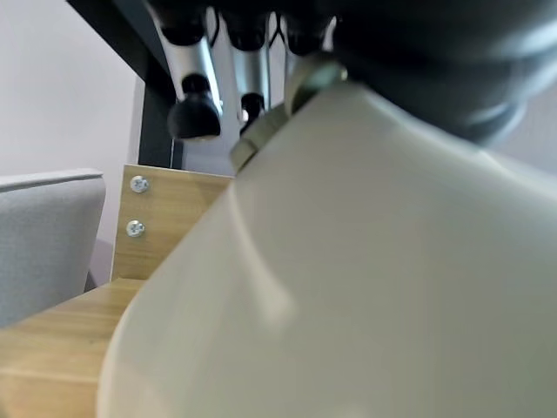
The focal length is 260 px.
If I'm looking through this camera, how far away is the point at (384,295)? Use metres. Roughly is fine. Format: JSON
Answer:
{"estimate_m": 0.06}
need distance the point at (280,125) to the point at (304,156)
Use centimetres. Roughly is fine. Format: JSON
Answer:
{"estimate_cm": 3}
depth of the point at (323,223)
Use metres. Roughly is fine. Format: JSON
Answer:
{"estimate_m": 0.06}
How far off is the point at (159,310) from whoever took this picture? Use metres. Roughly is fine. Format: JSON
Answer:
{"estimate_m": 0.07}
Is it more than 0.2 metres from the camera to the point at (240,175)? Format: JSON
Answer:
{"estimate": false}
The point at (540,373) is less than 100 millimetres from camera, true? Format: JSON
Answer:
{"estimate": true}
